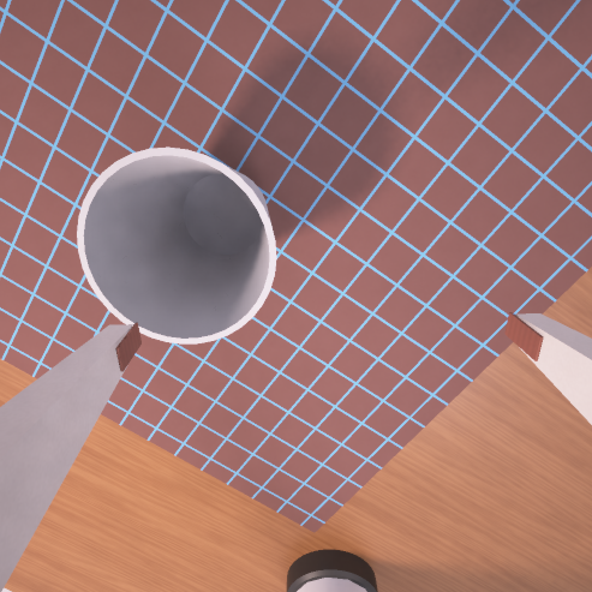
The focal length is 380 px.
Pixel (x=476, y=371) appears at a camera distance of three hundred four millimetres.
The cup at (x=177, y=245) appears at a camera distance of two hundred forty-four millimetres.
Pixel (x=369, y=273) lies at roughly two hundred seventy-seven millimetres from the camera.
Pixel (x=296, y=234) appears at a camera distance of two hundred sixty-eight millimetres.
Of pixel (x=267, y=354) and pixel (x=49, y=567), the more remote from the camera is pixel (x=49, y=567).
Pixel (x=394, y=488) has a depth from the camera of three hundred fifty-two millimetres.
